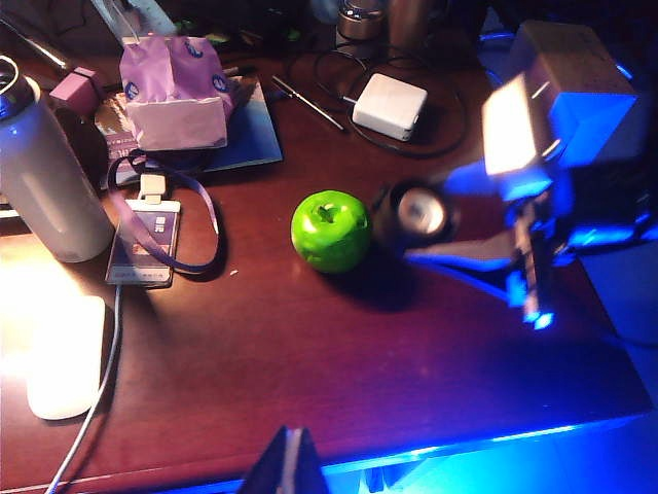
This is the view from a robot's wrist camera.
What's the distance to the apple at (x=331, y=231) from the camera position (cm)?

43.7 centimeters

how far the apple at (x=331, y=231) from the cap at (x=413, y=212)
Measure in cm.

10.5 centimeters

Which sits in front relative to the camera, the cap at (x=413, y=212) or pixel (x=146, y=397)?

The cap at (x=413, y=212)

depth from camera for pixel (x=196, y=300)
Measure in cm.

46.3 centimeters

